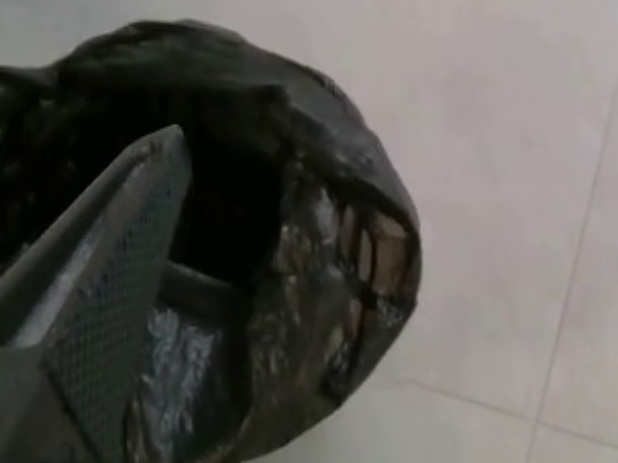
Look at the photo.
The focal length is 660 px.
Q1. Which has more distance from the camera: the point at x=39, y=54 or the point at x=529, y=457?
A1. The point at x=39, y=54

Q2. how far away is the point at x=582, y=327 from the camera in this shot
A2. 20.3 inches

Q3. Give the 3D distance separating the point at x=396, y=431 and the point at x=576, y=243.
A3. 8.4 inches

Q4. Checking: how far is the point at x=396, y=431 from my camera right now?
A4. 21.8 inches

Q5. Looking at this photo, what's the depth of the point at x=576, y=243?
A5. 20.4 inches

Q6. In this picture, how far from the camera is the point at x=427, y=410?
A6. 21.6 inches

